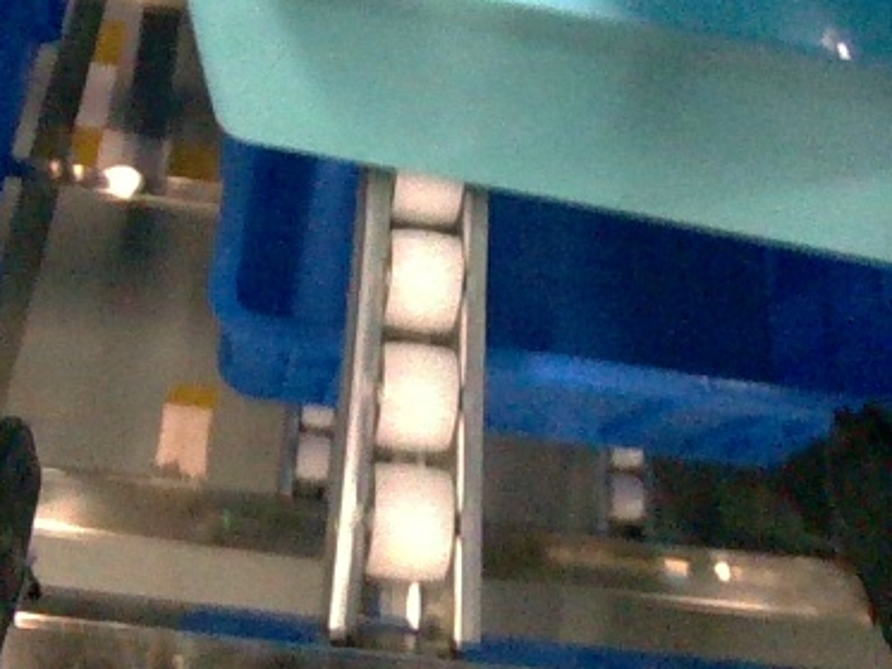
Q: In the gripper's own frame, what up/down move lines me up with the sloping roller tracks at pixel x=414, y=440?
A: Down 11.8 cm.
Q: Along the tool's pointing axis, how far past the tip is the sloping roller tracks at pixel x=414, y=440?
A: 12.7 cm.
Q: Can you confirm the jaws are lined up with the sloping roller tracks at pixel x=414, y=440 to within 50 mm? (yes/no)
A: No.
